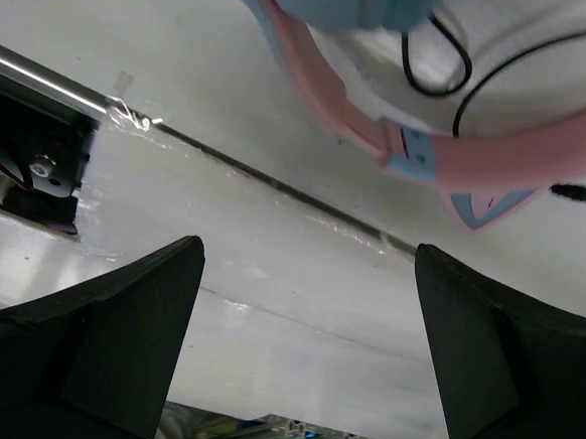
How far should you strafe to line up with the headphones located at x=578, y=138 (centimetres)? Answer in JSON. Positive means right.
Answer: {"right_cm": 11.4}
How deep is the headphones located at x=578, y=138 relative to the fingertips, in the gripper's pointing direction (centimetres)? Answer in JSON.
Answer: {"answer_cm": 4.6}
